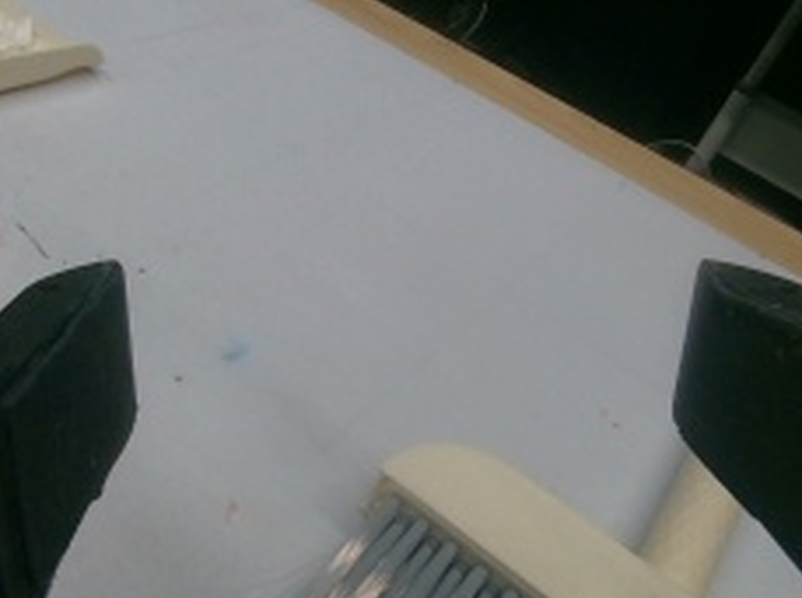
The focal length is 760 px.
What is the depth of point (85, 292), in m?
0.089
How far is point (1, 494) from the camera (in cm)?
6.6
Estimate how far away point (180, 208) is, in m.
0.309
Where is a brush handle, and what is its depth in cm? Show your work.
Location: (684, 547)
Edge pixels: (662, 510), (725, 540)
Size in the image = sqrt((725 - 662)^2 + (540 - 510)^2) = 70 px
True size ≈ 2.3 cm
Depth = focal length * true size / size in the image = 760 * 2.3 / 70 = 25.0 cm
